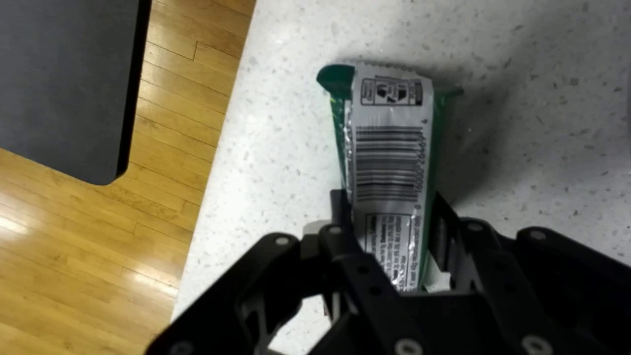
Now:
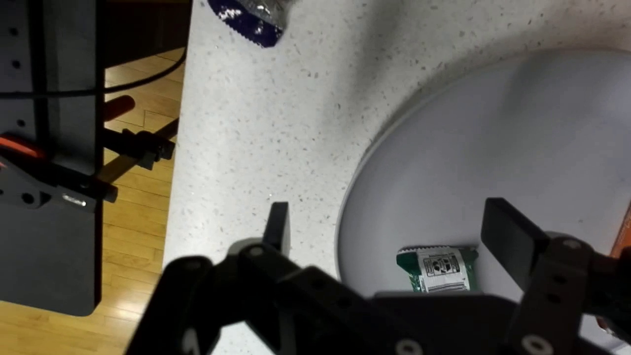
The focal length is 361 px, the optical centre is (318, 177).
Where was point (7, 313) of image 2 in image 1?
[25, 248]
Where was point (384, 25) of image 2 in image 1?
out of view
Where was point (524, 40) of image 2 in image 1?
out of view
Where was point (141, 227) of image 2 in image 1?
[174, 174]
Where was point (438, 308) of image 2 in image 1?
on the gripper
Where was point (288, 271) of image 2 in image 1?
on the gripper
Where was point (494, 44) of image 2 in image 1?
out of view
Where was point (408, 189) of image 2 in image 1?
out of view
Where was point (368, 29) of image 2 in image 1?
out of view
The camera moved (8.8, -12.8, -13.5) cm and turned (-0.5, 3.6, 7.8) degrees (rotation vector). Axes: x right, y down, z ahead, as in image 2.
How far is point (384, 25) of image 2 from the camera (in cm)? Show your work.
Match in image 1: out of view, so can't triangulate
Estimated depth ≈ 21.0 cm
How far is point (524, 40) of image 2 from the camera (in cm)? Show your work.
Match in image 1: out of view, so can't triangulate
Estimated depth ≈ 21.1 cm
